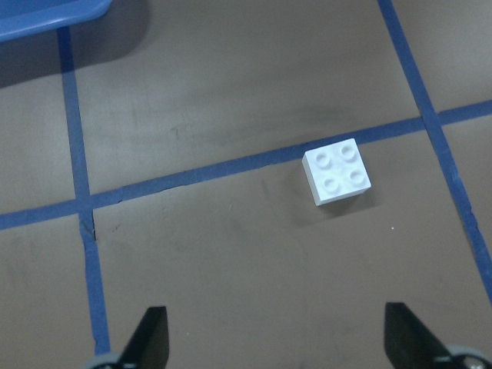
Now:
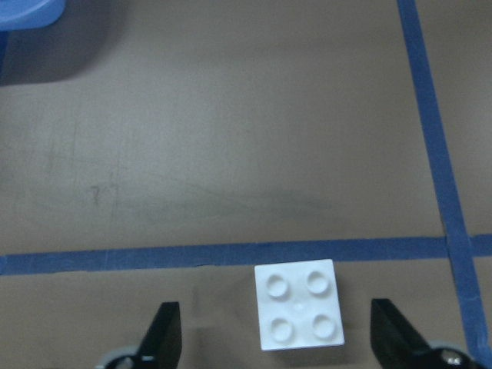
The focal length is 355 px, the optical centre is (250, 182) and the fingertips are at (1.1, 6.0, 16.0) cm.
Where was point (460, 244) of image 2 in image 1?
[431, 119]
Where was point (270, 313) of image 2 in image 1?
[322, 177]
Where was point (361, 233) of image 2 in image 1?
[367, 124]
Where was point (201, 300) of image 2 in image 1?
[269, 187]
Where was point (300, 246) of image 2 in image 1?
[328, 140]
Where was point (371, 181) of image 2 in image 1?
[367, 90]
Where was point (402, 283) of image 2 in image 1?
[399, 150]
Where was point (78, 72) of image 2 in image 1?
[134, 50]
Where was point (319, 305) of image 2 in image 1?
[351, 166]
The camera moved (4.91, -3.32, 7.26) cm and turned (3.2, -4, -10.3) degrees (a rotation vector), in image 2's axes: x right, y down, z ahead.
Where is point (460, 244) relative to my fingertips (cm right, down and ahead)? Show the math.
Same point in image 1: (431, 119)
Lens distortion: small
Without the rotation = (431, 119) rotated by (-3.2, 4, 10.3) degrees = (469, 174)
Shift in y = 174 - 244 = -70 px
Pixels from centre = 174 - 182 = -8 px
Depth = (focal length * move down - pixels from centre * move ahead) / shift = (355 * (-3.32) - (-8) * 7.26) / (-70) = (-1178.6 - (-58.08)) / (-70) = -1120.52 / (-70) = 16.0 cm
Right of the camera = (x - centre x) * depth / focal length = (460 - 250) * 16.0 / 355 = 9.5 cm
Down from the camera = (y - centre y) * depth / focal length = (244 - 182) * 16.0 / 355 = 2.8 cm
Offset = (right, down, depth) - fingertips = (9.5, 2.8, 16.0) - (1.1, 6.0, 16.0) = (8.4, -3.2, 0.0) cm
Between the fingers? no
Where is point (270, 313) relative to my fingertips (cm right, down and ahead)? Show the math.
Same point in image 1: (322, 177)
Lens distortion: small
Without the rotation = (322, 177) rotated by (-3.2, 4, 10.3) degrees = (346, 212)
Shift in y = 212 - 313 = -101 px
Pixels from centre = 212 - 182 = 30 px
Depth = (focal length * move down - pixels from centre * move ahead) / shift = (355 * (-3.32) - 30 * 7.26) / (-101) = (-1178.6 - 217.8) / (-101) = -1396.4 / (-101) = 13.8 cm
Right of the camera = (x - centre x) * depth / focal length = (270 - 250) * 13.8 / 355 = 0.8 cm
Down from the camera = (y - centre y) * depth / focal length = (313 - 182) * 13.8 / 355 = 5.1 cm
Offset = (right, down, depth) - fingertips = (0.8, 5.1, 13.8) - (1.1, 6.0, 16.0) = (-0.3, -0.9, -2.2) cm
Between the fingers? maybe
